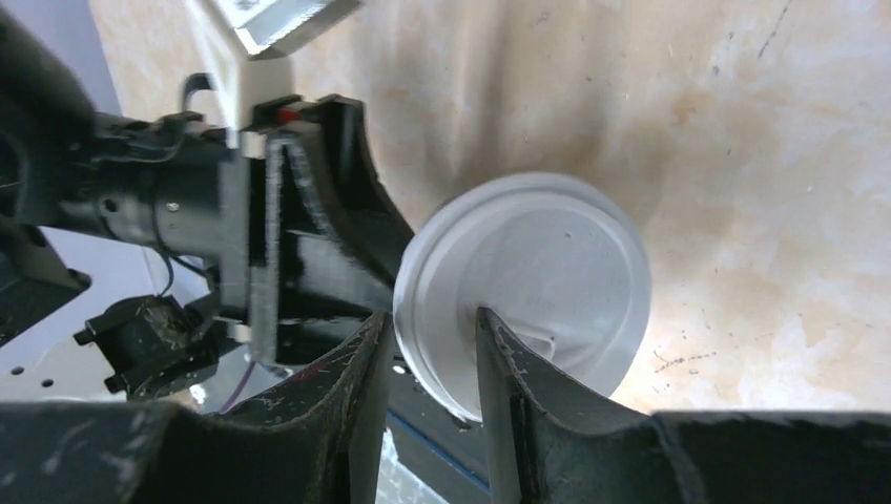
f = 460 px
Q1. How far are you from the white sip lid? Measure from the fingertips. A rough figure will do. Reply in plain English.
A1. 4 centimeters.

